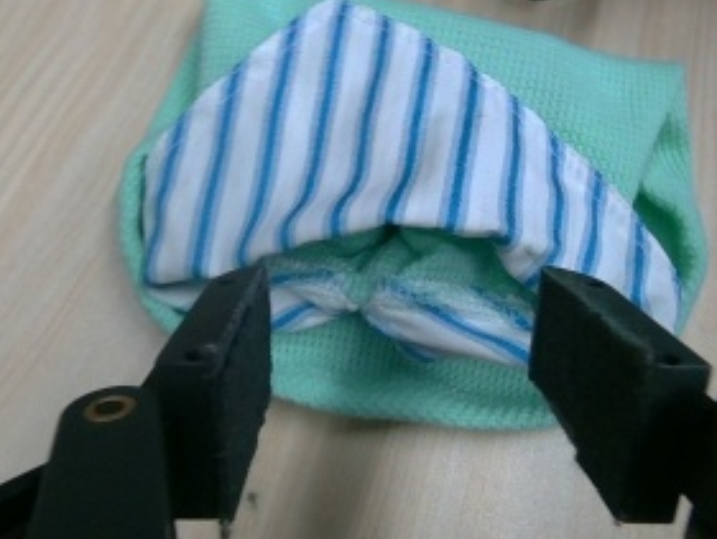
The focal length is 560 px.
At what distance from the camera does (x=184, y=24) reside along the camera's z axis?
0.199 m

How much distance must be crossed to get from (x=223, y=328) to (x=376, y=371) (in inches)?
3.24

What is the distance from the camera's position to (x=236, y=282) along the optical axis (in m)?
0.093

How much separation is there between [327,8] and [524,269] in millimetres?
93

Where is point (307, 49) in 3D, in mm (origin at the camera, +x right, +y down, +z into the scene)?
(-14, -62, 156)

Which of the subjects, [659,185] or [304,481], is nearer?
[304,481]

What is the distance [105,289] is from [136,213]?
0.024 metres

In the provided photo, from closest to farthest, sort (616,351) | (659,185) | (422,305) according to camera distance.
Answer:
(616,351), (422,305), (659,185)

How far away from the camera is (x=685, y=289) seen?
0.557 ft

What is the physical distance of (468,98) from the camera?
0.146 m

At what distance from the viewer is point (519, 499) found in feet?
0.498

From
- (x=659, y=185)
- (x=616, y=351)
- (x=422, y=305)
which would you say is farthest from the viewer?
(x=659, y=185)

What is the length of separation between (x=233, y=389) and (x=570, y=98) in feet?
0.468

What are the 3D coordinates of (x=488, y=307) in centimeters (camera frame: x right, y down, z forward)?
(3.4, 1.0, 14.4)

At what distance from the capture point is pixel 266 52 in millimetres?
157

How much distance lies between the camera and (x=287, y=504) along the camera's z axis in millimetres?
145

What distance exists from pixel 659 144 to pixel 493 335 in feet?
0.305

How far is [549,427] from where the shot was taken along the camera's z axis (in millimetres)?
159

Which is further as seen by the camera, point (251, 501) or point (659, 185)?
point (659, 185)

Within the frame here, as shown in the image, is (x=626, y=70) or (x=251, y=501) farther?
(x=626, y=70)

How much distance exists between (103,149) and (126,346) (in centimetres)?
6.6

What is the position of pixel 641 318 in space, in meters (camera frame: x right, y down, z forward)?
(0.041, 0.007, 0.081)

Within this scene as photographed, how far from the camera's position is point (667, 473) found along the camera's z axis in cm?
7.3
